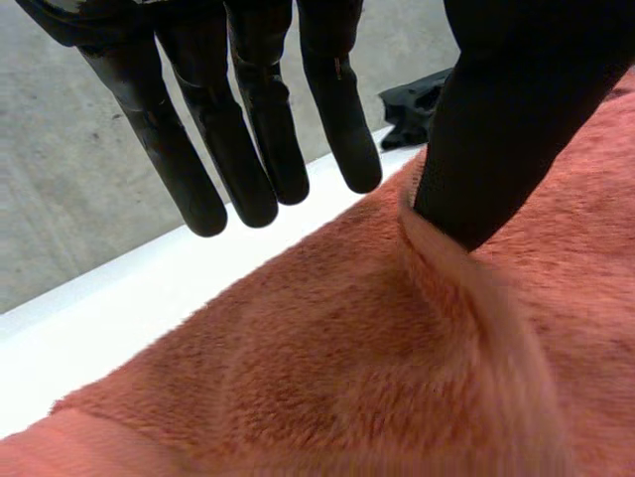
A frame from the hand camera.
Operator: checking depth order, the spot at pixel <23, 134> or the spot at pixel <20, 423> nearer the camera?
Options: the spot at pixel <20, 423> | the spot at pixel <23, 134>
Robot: the spot at pixel <20, 423>
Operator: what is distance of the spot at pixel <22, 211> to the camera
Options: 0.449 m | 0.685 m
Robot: 0.449 m
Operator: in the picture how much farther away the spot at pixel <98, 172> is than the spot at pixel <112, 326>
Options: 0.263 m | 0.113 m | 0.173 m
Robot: 0.263 m
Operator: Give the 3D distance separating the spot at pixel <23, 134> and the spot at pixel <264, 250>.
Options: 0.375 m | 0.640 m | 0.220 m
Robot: 0.375 m
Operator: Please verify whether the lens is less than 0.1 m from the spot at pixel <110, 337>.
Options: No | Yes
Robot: No
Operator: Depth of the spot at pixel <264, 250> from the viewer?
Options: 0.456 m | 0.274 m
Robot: 0.274 m
